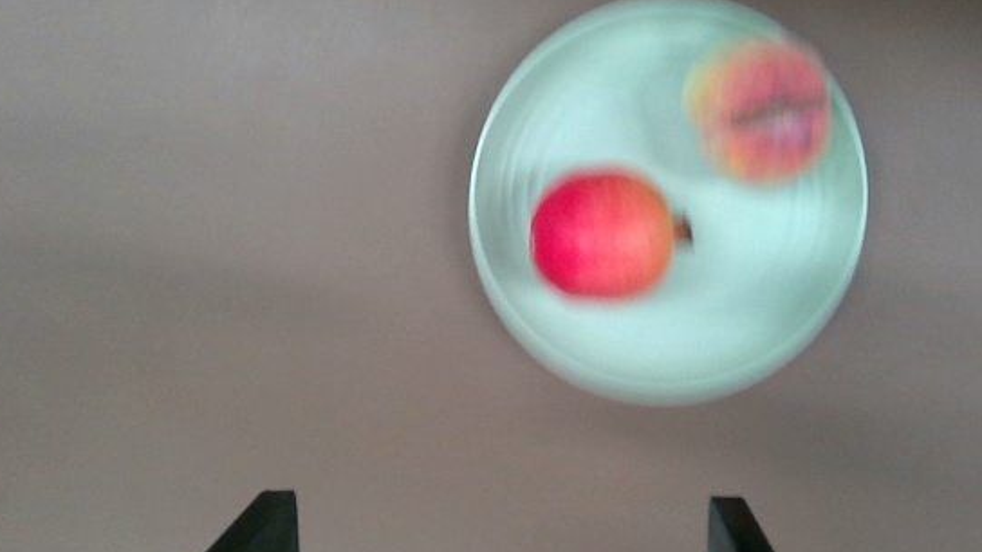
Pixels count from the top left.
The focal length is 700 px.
Select the object that is smaller in real life: the round pale green plastic plate at (x=569, y=336) or the round red fruit at (x=600, y=233).
Answer: The round red fruit
In camera-relative terms, what left/right, up/down and forward/back movement carries the round red fruit at (x=600, y=233) to the position of the round pale green plastic plate at (x=569, y=336)?
Answer: Left by 1.5 centimeters; down by 6.1 centimeters; forward by 6.3 centimeters
